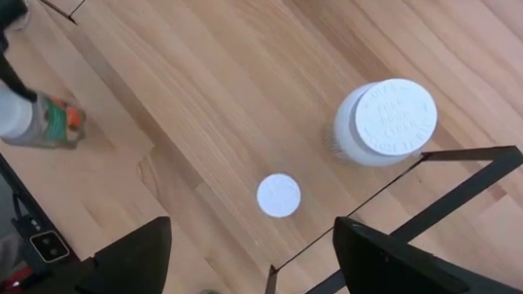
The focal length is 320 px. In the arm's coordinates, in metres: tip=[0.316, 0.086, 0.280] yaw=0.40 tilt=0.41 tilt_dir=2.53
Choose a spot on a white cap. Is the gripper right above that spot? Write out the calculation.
White cap: at (2, 110)
Spot straight below the gripper: (284, 194)
Offset right in the picture ≈ -0.263 m
Offset up in the picture ≈ 0.079 m
Picture right, in the arm's axes = (cos(yaw), sin(yaw)) = (cos(0.40), sin(0.40)) = (0.921, 0.389)
Picture up, in the arm's axes = (-sin(yaw), cos(yaw)) = (-0.389, 0.921)
Move = offset right × picture right + offset up × picture up = -0.263 × (0.921, 0.389) + 0.079 × (-0.389, 0.921) = (-0.273, -0.030) m
Target = tip + move = (0.316, 0.086) + (-0.273, -0.030) = (0.043, 0.056) m
Distance to move = √((-0.273)² + (-0.030)²) = 0.275 m
Lined up (within 0.02 m)? 0.275 ≥ 0.02, so no
